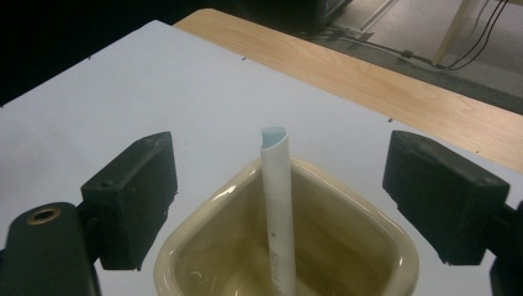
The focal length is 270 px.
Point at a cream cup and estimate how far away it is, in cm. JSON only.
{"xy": [364, 237], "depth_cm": 11.9}
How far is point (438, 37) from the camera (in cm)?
151.1
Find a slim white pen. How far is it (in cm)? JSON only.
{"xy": [276, 209], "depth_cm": 12.1}
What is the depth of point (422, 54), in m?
1.423
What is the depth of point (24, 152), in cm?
28.7
